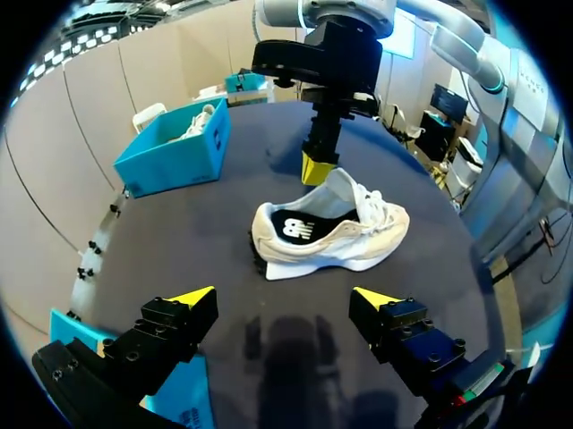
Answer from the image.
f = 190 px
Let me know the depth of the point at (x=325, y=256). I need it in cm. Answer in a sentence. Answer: In camera coordinates, the point at (x=325, y=256) has a depth of 26.2 cm.
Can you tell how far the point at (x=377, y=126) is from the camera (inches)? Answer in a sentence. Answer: Measured from the camera, the point at (x=377, y=126) is 27.0 in away.
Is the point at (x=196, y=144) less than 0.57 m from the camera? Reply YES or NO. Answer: YES.
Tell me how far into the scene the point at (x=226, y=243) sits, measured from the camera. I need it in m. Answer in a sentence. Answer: The point at (x=226, y=243) lies at roughly 0.348 m from the camera.
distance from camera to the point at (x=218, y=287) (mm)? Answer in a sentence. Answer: From where the picture was taken, the point at (x=218, y=287) is about 293 mm away.
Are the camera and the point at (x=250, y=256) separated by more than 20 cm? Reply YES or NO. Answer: YES.
